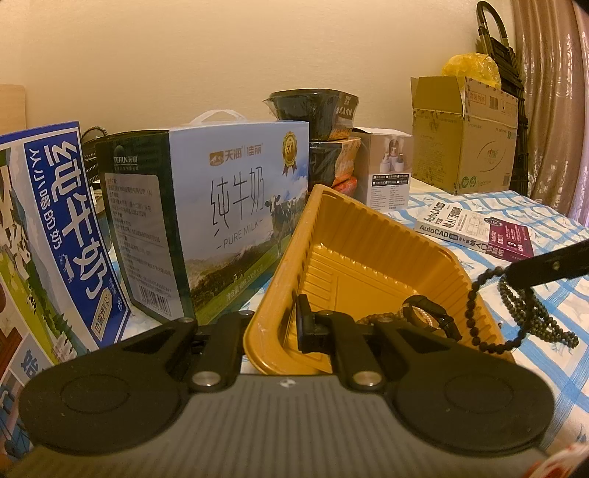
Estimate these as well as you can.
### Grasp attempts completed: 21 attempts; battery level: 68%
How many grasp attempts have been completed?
21 attempts

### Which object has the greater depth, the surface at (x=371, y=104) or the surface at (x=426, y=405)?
surface at (x=371, y=104)

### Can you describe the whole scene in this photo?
A dark gripper reaches in from the bottom of the view toward a tilted yellow-orange container on a table with a blue and white checked covering. Cartons, boxes and a black bowl-shaped package stand around it, and strings of dark beads are at the right. A plain beige wall and a shiny curtain are in the background.

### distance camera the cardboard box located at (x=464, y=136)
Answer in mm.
704

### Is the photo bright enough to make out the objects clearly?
Yes, the scene is well lit and the objects are clear.

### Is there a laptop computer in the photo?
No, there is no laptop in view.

